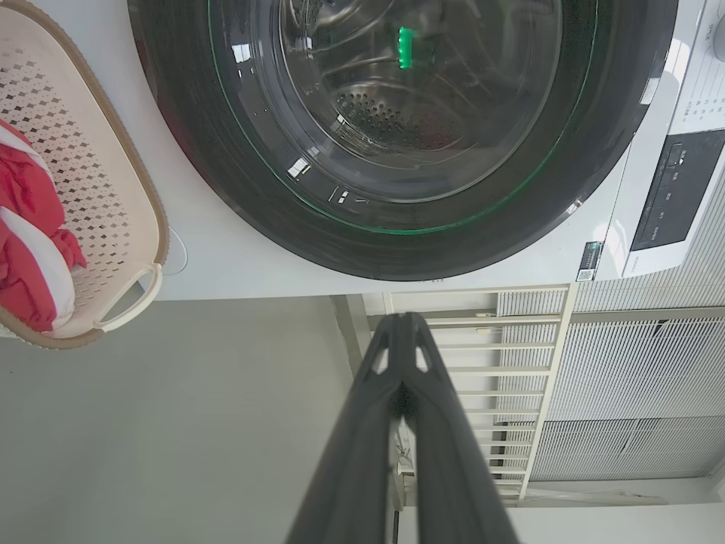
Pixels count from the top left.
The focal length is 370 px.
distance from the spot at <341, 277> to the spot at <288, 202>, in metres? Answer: 0.128 m.
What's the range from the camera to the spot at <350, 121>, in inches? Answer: 16.0 in.
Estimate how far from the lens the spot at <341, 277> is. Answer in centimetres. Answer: 49.5 cm.
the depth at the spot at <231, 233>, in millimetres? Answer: 473 mm.
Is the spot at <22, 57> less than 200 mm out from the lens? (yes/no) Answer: No.
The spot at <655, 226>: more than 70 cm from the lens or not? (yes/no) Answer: No.
